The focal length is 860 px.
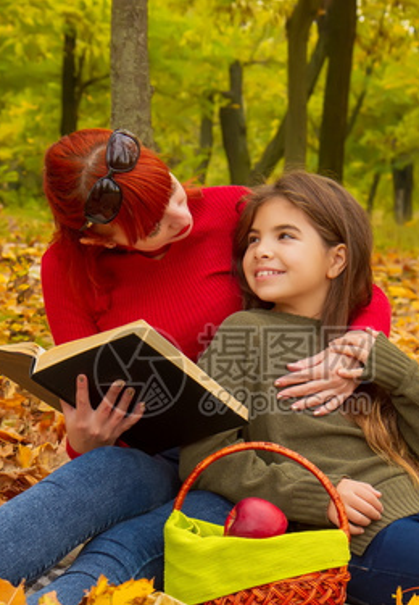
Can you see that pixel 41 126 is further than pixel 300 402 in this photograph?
Yes

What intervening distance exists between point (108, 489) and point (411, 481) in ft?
2.78

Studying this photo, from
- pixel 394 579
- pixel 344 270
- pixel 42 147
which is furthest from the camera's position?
pixel 42 147

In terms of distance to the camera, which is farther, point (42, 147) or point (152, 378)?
point (42, 147)

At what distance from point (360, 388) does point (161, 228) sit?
2.54ft

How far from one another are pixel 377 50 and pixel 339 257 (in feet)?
33.3

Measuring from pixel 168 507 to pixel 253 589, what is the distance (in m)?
0.56

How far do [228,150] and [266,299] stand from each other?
1074 centimetres

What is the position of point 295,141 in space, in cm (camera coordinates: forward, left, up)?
(787, -78, 145)

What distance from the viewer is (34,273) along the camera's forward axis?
21.2 ft

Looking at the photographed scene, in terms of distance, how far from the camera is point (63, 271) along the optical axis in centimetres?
274

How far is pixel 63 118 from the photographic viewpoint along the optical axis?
44.3 ft

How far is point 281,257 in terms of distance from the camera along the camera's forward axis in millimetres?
2541

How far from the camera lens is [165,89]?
1366 centimetres

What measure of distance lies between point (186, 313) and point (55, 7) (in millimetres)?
9556

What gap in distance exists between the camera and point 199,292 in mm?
2781

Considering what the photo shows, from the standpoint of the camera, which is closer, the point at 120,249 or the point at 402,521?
the point at 402,521

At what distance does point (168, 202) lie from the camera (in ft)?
8.50

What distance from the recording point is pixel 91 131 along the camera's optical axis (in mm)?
2564

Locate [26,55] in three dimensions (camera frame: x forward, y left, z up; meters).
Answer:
(13.49, 2.77, 3.73)

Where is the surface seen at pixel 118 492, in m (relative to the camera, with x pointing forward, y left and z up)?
(2.32, 0.25, -0.52)

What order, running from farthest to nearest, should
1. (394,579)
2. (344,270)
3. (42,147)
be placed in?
(42,147), (344,270), (394,579)

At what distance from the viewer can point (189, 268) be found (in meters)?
2.82
